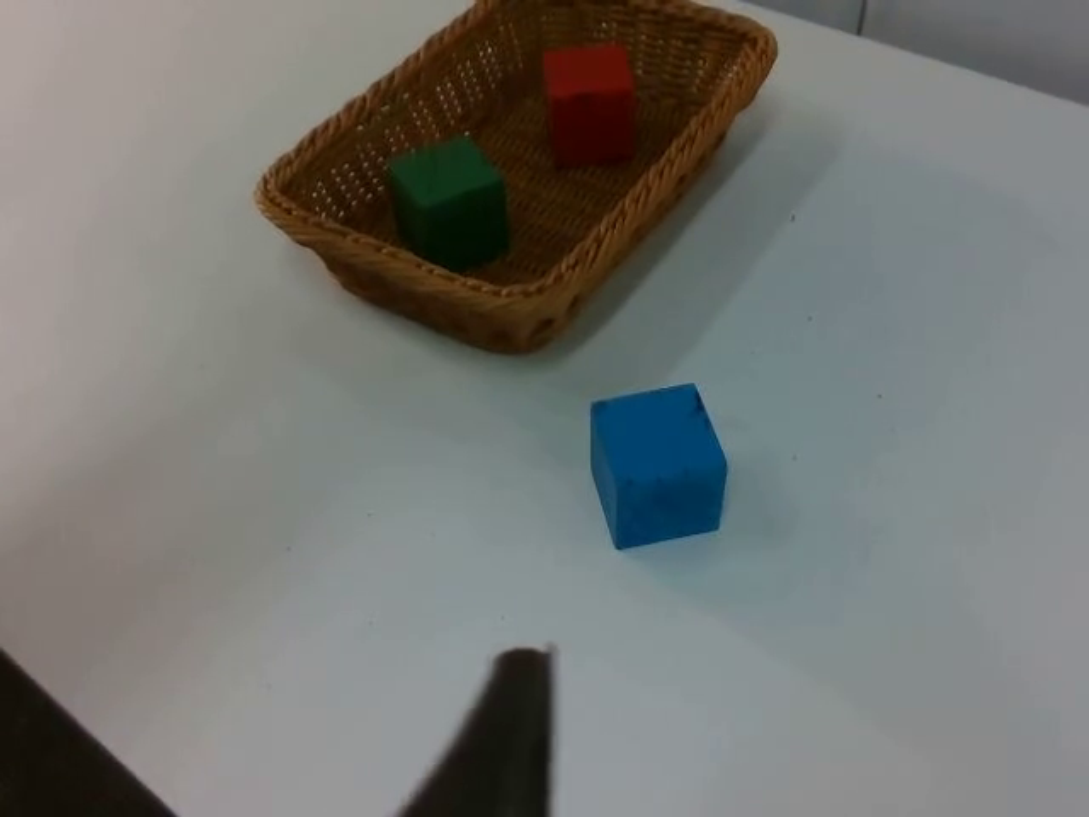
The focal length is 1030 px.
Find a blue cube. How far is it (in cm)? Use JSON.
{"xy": [655, 451], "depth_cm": 44.1}
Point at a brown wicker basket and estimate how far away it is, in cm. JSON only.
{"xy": [701, 60], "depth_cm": 65.6}
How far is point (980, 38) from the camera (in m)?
0.726
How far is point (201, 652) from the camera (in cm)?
44.6
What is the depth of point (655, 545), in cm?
47.0
